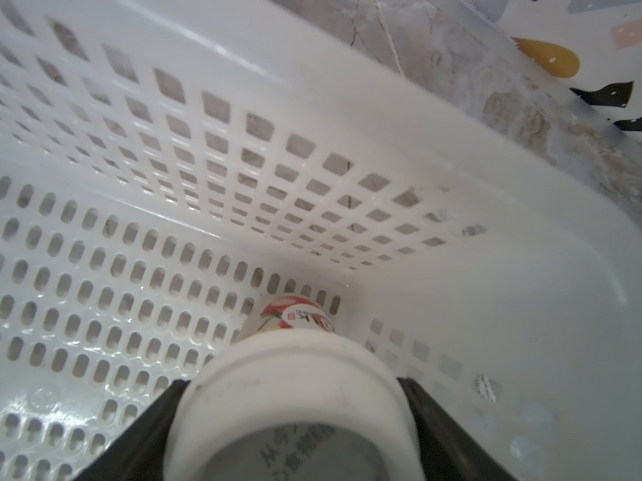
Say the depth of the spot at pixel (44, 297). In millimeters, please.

Around 114 mm

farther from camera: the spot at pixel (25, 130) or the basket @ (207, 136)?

The spot at pixel (25, 130)

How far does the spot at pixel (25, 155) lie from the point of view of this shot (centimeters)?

Around 11.0 cm

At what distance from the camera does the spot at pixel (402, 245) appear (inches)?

Around 3.9 in

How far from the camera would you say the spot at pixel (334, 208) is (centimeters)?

Around 8.7 cm

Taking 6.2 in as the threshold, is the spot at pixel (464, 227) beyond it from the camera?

No

